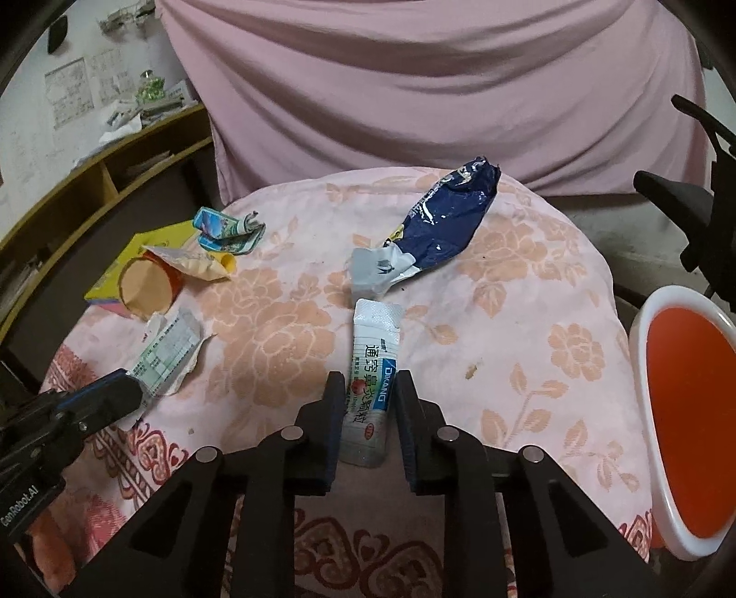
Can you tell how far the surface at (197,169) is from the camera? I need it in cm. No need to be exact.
It's roughly 100 cm from the lens.

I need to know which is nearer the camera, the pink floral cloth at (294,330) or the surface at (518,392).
The surface at (518,392), by the look of it.

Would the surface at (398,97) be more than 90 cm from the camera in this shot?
no

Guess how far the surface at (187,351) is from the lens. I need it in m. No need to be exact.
0.13 m, roughly.

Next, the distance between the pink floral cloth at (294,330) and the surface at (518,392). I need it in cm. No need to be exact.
That's roughly 11 cm.

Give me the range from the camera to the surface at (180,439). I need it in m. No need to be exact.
0.11 m from the camera.

